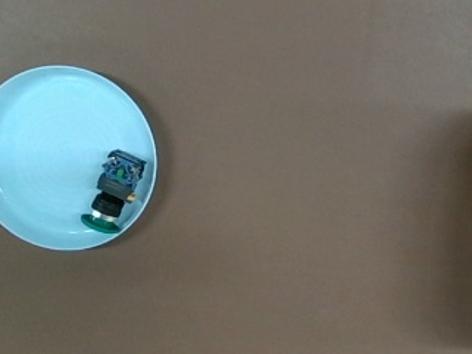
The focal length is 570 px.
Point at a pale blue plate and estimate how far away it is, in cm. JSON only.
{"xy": [47, 127], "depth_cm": 57.2}
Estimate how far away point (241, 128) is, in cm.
57.7
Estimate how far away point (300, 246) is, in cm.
59.5
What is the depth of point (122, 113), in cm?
56.9
